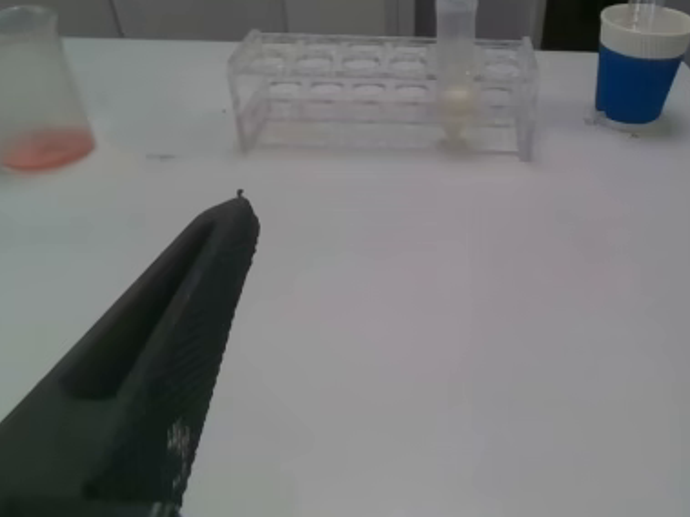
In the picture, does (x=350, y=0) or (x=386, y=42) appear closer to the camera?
(x=386, y=42)

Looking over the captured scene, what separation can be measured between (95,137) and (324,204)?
9.00 inches

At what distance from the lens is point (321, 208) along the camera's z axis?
0.433m

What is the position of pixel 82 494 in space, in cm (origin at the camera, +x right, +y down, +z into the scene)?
(-2.9, 2.6, 7.0)

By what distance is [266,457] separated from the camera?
28.7 cm

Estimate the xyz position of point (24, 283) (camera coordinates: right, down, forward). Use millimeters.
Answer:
(-195, 15, 395)

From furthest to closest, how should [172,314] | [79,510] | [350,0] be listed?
[350,0], [172,314], [79,510]

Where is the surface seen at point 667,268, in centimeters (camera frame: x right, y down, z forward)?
(20.8, 0.7, 35.6)

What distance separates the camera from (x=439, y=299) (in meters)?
0.353

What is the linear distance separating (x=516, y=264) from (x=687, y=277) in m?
0.109

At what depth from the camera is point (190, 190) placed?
46.4cm

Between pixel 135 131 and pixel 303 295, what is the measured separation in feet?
0.867

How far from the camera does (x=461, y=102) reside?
45.2 centimetres

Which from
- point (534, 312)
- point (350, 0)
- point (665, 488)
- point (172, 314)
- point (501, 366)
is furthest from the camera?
point (350, 0)

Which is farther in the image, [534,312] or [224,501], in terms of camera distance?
[534,312]

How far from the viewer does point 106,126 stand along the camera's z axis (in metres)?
0.549

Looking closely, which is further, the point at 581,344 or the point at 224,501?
the point at 581,344

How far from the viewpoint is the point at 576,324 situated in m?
0.328

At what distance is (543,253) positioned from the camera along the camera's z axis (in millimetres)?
375

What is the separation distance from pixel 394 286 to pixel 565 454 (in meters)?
0.143

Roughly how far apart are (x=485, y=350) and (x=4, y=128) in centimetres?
38.8

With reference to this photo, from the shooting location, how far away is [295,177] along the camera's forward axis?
1.533 feet

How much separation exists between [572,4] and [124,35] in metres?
2.001
